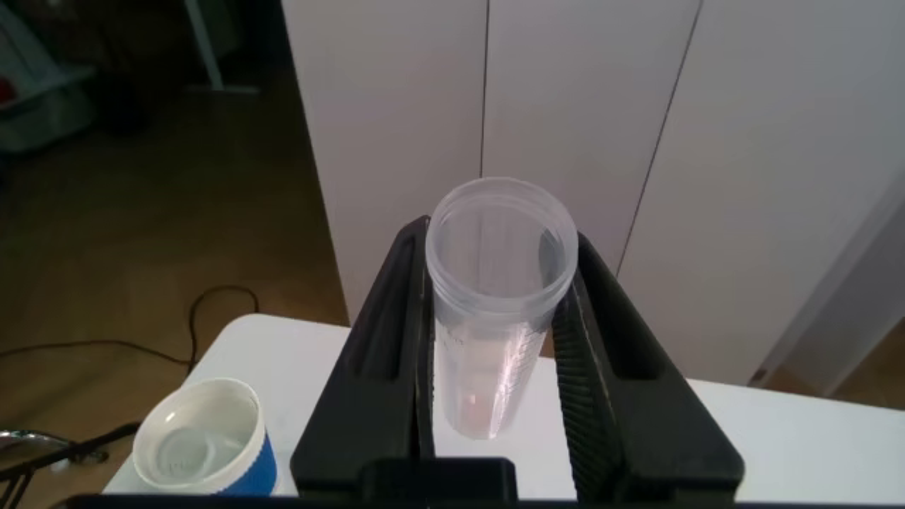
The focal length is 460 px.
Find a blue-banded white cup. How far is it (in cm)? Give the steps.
Location: (202, 451)
Opposite edges: (136, 437), (267, 437)
Size in pixels = 267 − 136 = 131 px
True size ≈ 8.0 cm
Distance from the camera = focal length × true size / size in pixels = 460 × 8.0 / 131 = 28.1 cm
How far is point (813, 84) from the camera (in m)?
0.743
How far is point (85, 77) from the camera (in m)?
2.653
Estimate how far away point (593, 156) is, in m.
1.065
